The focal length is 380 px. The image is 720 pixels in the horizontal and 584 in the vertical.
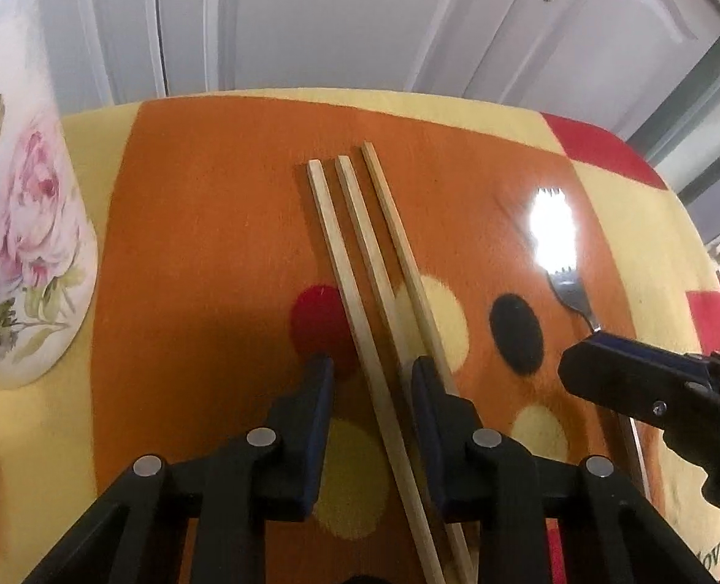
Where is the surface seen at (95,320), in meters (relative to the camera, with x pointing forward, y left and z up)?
(0.116, 0.099, -0.012)

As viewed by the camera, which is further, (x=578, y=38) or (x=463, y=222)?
(x=578, y=38)

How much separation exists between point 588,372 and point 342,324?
0.291ft

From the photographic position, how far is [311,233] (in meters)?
0.149

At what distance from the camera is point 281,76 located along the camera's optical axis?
45.0 centimetres

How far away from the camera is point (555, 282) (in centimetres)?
16.9

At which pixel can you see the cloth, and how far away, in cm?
[205, 220], 14.1 cm

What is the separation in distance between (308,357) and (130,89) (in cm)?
51.1

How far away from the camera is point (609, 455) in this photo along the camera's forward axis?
0.455 feet

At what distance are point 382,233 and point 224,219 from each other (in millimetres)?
65

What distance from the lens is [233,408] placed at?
11.8 cm

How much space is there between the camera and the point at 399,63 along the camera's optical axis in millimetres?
457

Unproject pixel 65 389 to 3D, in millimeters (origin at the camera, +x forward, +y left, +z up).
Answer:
(103, 107, -36)

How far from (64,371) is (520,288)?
0.194 metres

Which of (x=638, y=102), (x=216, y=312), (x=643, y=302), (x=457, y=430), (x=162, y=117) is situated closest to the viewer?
(x=457, y=430)

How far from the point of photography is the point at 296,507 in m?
0.067

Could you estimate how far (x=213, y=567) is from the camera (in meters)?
0.045

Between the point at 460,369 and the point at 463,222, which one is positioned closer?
the point at 460,369
